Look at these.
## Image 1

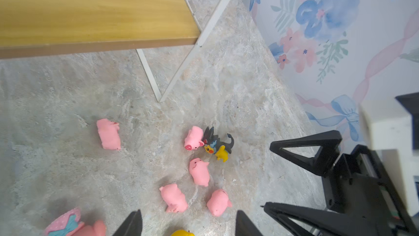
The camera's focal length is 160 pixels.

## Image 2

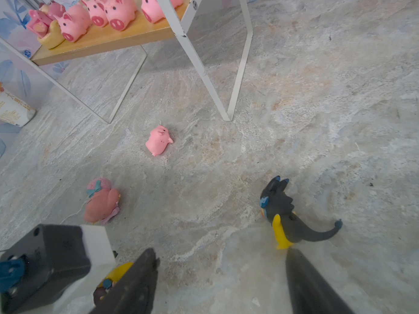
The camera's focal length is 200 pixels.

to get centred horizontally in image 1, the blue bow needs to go right.
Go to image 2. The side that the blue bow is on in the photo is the left.
